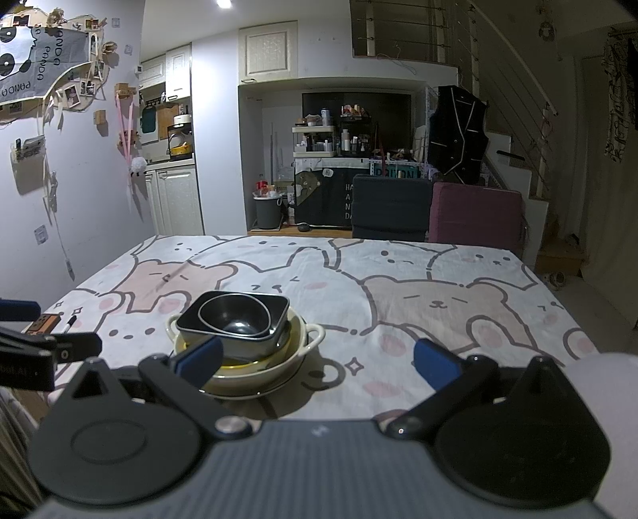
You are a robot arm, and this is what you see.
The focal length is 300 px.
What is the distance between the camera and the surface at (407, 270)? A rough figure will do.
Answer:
Depth: 27 in.
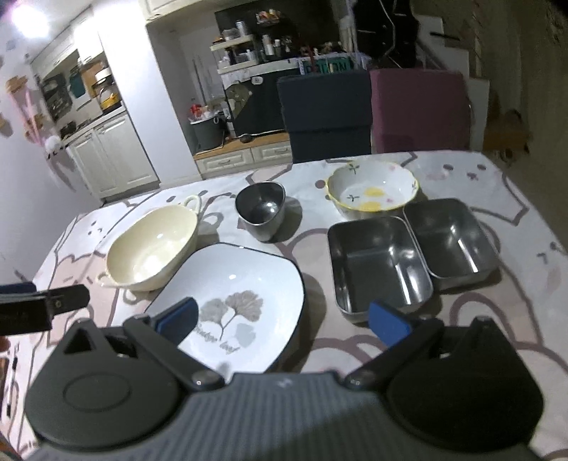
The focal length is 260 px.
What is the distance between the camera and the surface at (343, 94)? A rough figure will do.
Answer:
Depth: 37 in.
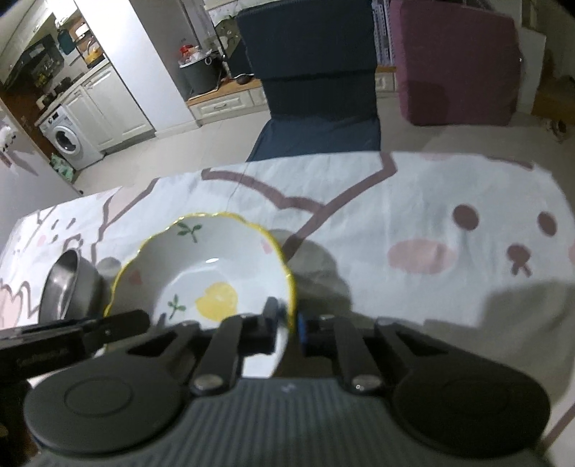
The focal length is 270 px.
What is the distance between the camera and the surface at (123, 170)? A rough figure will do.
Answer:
Depth: 76 in.
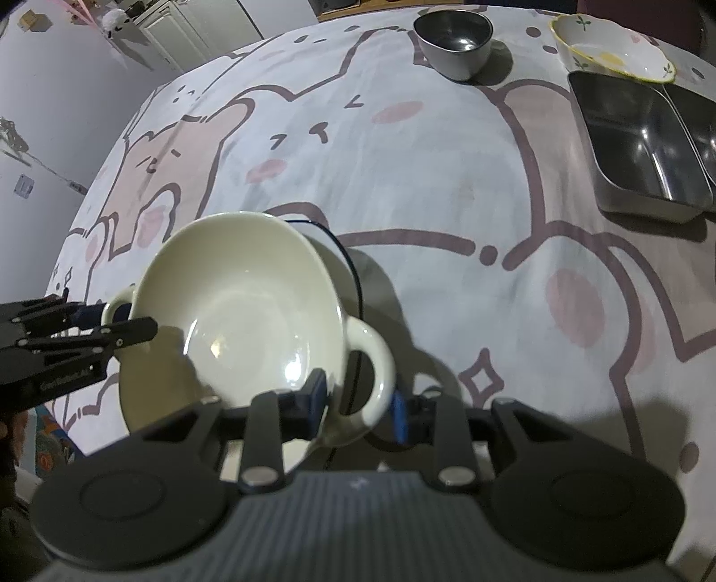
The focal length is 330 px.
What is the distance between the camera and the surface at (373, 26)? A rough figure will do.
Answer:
Depth: 14 in.
